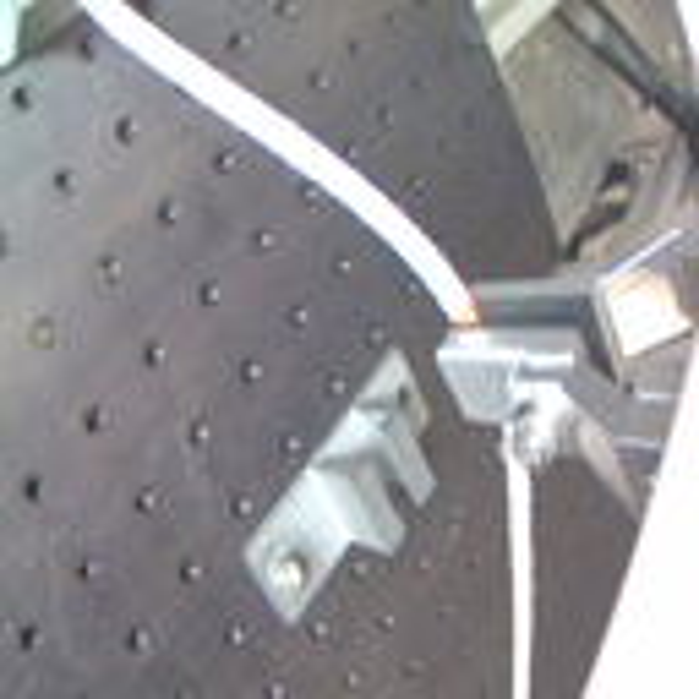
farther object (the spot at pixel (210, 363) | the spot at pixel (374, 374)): spot at pixel (374, 374)
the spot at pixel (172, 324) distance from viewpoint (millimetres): 184
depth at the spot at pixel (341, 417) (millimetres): 223
